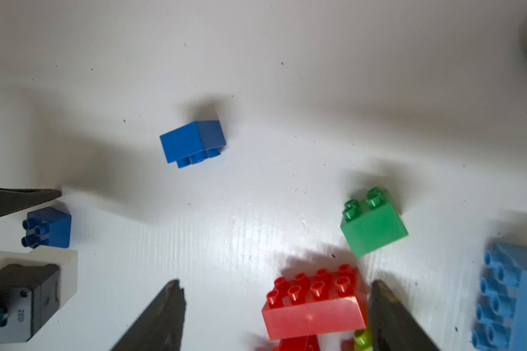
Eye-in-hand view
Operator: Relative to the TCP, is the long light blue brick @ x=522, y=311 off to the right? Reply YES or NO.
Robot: YES
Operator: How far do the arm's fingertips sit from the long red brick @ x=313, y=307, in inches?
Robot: 3.4 inches
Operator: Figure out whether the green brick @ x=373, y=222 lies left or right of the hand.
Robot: right
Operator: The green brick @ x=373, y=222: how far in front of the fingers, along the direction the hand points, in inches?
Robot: 2.2 inches
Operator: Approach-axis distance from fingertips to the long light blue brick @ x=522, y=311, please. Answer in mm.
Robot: 24 millimetres
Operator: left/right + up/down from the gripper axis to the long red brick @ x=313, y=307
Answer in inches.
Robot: 0.9 inches to the right; 2.8 inches down
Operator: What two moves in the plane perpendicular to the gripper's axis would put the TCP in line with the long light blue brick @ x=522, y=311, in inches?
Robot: 4.7 inches to the right; 1.6 inches down
